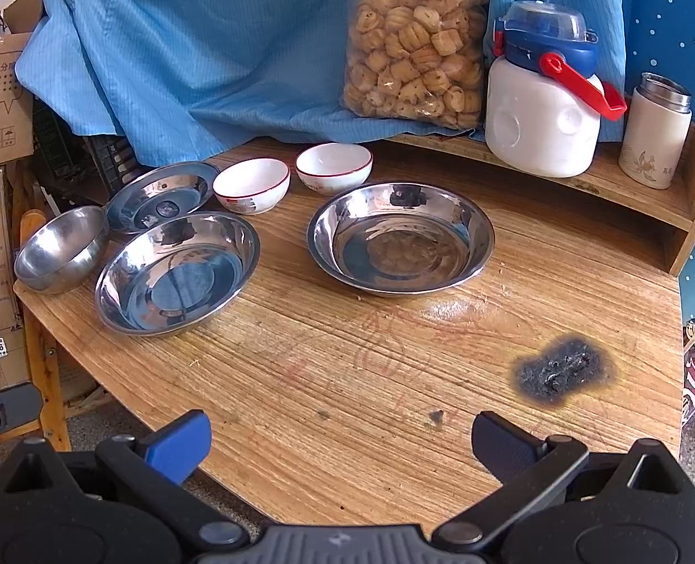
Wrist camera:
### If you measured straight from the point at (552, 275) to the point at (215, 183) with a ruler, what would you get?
approx. 36.5 centimeters

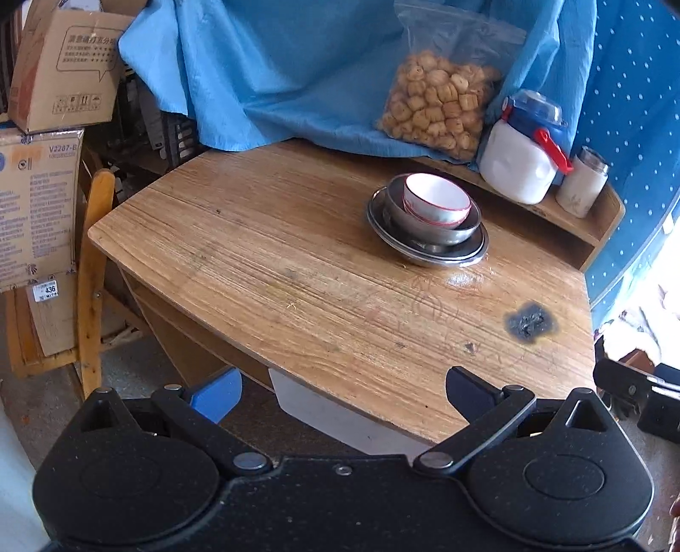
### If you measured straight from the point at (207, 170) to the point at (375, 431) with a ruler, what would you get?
approx. 46.9 centimeters

